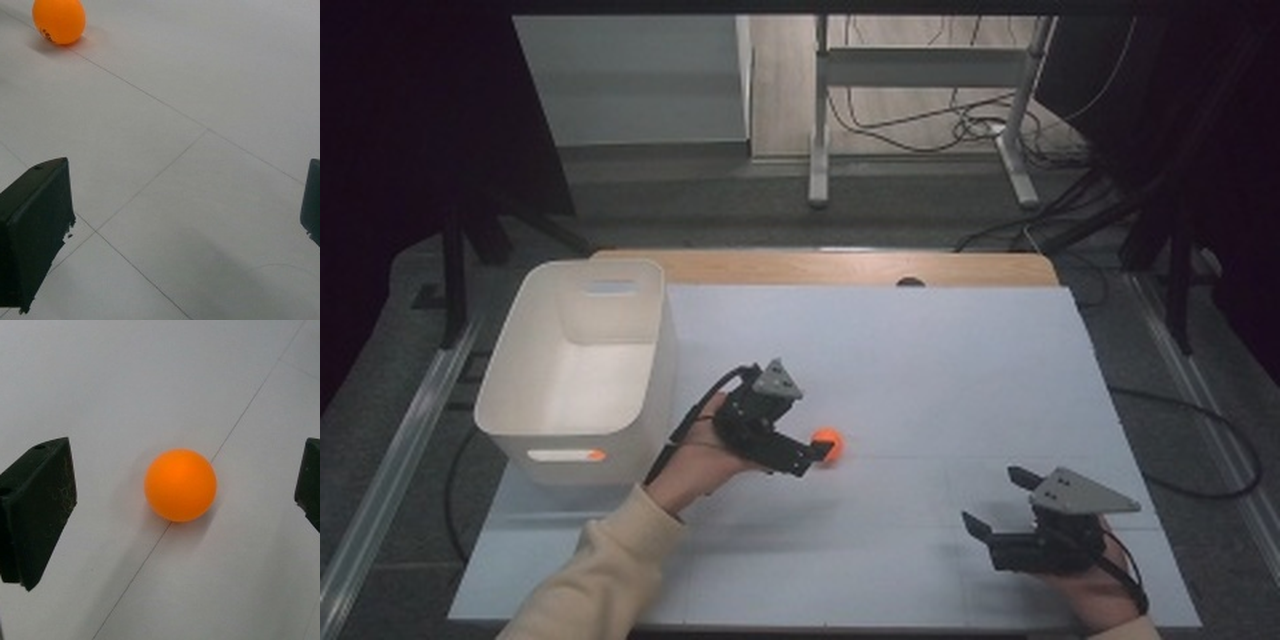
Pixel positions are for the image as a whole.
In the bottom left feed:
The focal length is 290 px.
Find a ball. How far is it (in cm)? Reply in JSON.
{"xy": [179, 483], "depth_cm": 14.6}
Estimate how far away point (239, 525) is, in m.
0.174
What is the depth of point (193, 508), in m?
0.148
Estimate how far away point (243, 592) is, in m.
0.158
